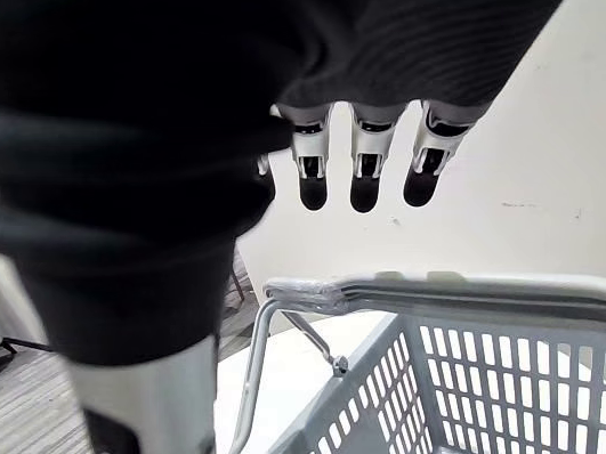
How far from the camera would you say the spot at [106, 405] is? Answer in centimetres. -> Somewhere near 7 cm.
How far from the camera would you say the spot at [350, 439] is? Answer in centimetres. -> Somewhere near 26 cm.
How far from the camera would you say the spot at [556, 402] is? Answer in centimetres. -> Somewhere near 27 cm.
How far from the camera would you say the spot at [419, 439] is? Answer in centimetres. -> Somewhere near 34 cm.
How far from the camera would you say the spot at [93, 443] is? Answer in centimetres. -> Somewhere near 8 cm.
How far from the camera would you say the spot at [560, 65] is? Answer in centimetres. -> Somewhere near 42 cm.
